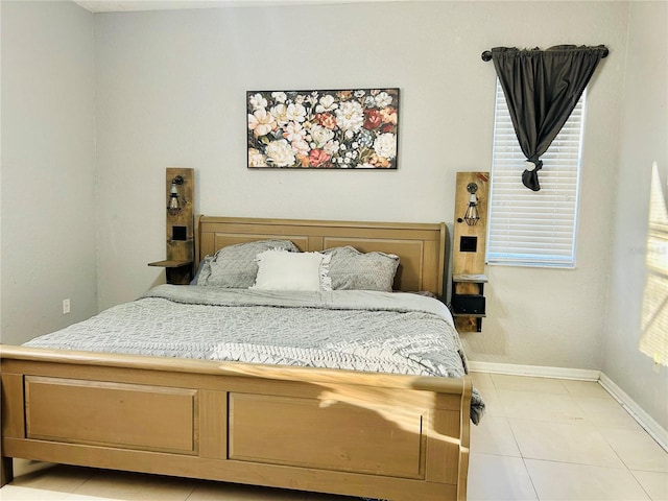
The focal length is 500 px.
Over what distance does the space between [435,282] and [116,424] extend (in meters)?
2.37

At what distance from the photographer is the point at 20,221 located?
335cm

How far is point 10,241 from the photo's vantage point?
10.8ft

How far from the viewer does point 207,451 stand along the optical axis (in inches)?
79.8

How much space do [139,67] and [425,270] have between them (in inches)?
109

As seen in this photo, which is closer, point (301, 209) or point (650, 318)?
point (650, 318)

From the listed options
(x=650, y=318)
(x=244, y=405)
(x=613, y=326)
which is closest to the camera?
(x=244, y=405)

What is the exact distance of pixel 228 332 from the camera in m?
2.34

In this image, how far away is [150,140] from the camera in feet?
13.3

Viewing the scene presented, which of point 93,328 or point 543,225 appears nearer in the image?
point 93,328

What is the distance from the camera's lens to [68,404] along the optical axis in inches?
82.9

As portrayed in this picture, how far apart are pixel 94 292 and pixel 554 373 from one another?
3692 millimetres

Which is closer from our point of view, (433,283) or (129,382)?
(129,382)

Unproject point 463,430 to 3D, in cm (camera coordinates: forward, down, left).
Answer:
(182, 65, -47)

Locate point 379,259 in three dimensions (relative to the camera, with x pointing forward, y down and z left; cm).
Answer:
(350, 6, -32)

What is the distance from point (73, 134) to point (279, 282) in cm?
204

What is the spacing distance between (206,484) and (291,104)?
2.67 meters

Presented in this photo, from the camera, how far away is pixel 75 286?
12.9ft

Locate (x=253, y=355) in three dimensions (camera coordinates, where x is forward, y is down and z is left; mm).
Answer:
(2053, 429, 331)

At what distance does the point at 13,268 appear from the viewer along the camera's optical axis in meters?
3.31

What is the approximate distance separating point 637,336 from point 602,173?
1163mm

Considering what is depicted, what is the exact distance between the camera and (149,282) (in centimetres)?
416

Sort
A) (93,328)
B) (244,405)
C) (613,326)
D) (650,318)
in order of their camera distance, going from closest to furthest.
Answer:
(244,405) < (93,328) < (650,318) < (613,326)
